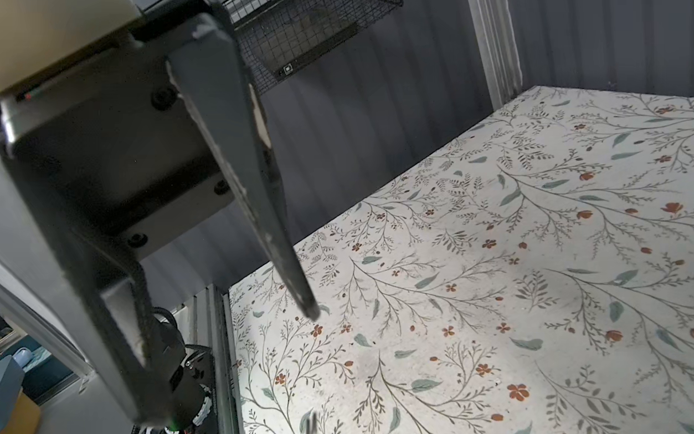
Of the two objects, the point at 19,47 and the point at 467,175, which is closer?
the point at 19,47

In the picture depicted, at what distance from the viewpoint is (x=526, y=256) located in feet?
1.48

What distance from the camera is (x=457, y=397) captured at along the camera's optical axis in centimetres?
35.0

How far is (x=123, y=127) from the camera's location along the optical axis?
0.11 metres

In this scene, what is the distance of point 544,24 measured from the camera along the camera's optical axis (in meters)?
0.72

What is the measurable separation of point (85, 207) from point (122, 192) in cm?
1.3

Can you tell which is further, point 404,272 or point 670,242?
point 404,272

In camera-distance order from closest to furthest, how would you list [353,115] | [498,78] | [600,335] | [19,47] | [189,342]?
[19,47] < [600,335] < [189,342] < [353,115] < [498,78]

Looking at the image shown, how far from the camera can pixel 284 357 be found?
19.18 inches

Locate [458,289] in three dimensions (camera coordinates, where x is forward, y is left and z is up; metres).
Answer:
(0.455, -0.131, -0.082)

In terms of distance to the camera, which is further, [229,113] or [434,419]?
[434,419]

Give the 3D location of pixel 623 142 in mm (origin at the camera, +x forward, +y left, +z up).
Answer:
(537, -361, 88)

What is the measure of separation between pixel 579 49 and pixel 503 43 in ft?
0.50

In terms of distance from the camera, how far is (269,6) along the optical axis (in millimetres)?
620

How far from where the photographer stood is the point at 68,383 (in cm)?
68.1

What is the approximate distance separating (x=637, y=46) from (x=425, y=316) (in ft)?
1.64

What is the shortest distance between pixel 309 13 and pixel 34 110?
61.4 centimetres

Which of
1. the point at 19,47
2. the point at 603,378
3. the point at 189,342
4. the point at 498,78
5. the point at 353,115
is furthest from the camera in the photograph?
the point at 498,78

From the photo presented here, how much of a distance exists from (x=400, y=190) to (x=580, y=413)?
0.45 m

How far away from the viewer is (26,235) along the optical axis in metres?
0.09

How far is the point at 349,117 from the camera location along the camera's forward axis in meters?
0.76

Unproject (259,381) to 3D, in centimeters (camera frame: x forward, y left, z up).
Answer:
(47.2, 11.8, -20.5)

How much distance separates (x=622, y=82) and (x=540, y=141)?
0.16 meters
